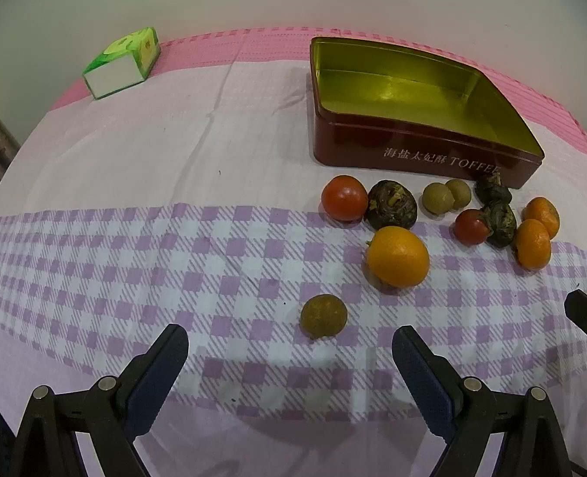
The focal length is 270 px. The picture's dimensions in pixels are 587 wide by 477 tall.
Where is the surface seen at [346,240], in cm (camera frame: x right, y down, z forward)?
(3.7, 0.1, 18.1)

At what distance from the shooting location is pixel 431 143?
17.8 cm

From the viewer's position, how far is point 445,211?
0.181 meters

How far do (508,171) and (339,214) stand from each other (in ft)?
0.588

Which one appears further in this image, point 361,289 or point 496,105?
point 496,105

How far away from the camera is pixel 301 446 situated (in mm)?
122

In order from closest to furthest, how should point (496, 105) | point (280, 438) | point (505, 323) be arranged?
1. point (280, 438)
2. point (505, 323)
3. point (496, 105)

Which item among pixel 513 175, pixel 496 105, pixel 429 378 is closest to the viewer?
pixel 429 378

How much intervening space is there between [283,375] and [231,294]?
2.37 inches

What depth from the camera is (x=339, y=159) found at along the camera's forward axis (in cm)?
20.5

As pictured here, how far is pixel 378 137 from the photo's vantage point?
181 mm

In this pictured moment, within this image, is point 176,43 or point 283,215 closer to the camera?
point 283,215

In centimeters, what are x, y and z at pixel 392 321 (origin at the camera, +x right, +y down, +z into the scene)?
(6.3, 5.2, 15.5)

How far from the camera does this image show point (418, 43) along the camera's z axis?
369 millimetres

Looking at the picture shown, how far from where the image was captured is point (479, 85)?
248 mm

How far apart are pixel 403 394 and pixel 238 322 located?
11.2 centimetres

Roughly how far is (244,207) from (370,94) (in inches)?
7.99

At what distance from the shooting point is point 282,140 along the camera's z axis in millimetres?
228

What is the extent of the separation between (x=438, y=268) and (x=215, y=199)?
17.3cm

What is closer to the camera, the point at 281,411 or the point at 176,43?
the point at 281,411

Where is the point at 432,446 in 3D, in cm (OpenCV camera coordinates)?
(9.1, 13.2, 11.5)

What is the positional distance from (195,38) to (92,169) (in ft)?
1.125

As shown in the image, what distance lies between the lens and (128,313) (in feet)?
0.515
